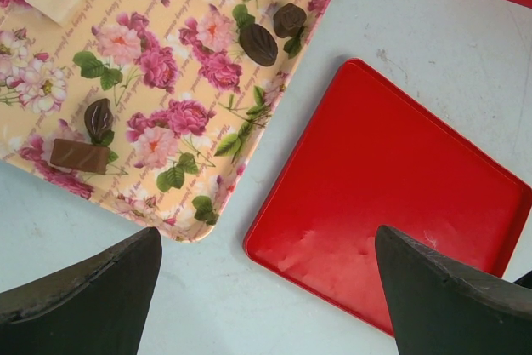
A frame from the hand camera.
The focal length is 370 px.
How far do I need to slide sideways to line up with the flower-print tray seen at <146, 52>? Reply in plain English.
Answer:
Maybe 3.8 inches to the left.
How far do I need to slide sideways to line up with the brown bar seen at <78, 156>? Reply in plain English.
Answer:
Maybe 5.4 inches to the left.
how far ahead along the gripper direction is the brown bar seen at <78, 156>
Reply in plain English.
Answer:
4.1 inches forward.
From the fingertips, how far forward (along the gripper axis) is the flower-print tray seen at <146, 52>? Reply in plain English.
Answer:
The flower-print tray seen at <146, 52> is 7.2 inches ahead.
